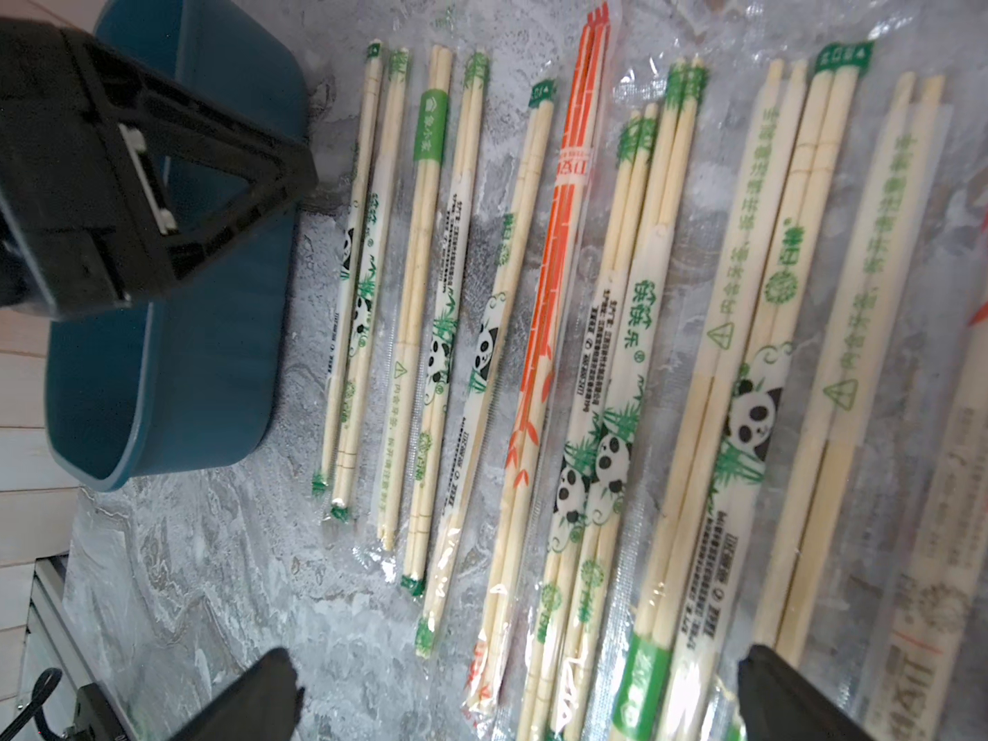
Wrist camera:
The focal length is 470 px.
Operator: Q: in the end effector's frame, how should the end effector translate to align with the panda at (754,405)? A rough figure will do.
Robot: 6 centimetres right / 3 centimetres up
Operator: Q: in the end effector's frame, how should the end effector translate to align with the shallow dark teal plastic tray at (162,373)? A rough figure will do.
Robot: 15 centimetres left / 1 centimetre up
Operator: Along the gripper's forward direction, how far do the fingertips have left to the shallow dark teal plastic tray? A rough figure will do.
Robot: 12 centimetres
